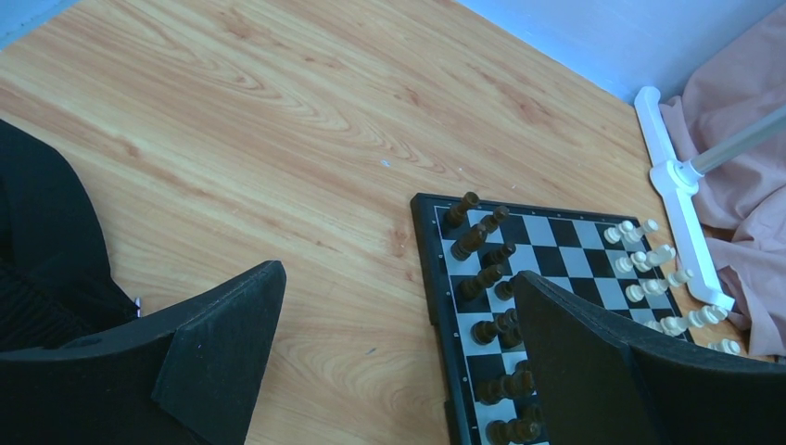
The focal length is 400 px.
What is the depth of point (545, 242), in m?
0.378
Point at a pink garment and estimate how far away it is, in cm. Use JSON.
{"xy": [735, 88], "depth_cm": 53.6}
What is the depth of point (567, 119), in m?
0.534
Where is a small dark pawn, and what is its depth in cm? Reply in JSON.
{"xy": [457, 213], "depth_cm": 33.7}
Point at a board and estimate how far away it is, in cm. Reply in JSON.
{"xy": [564, 247], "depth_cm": 38.4}
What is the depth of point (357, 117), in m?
0.386
